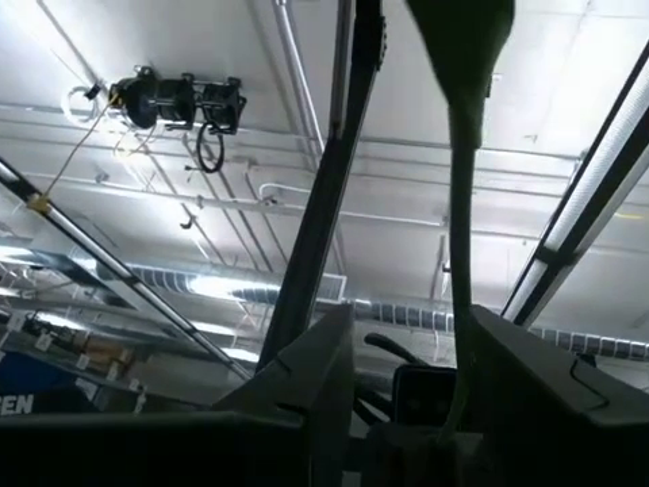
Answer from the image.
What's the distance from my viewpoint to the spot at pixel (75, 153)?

304 cm.

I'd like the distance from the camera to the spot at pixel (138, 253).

408 cm.

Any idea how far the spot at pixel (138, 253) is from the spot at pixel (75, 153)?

125 cm.

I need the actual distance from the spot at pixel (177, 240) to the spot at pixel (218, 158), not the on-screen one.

120 cm.

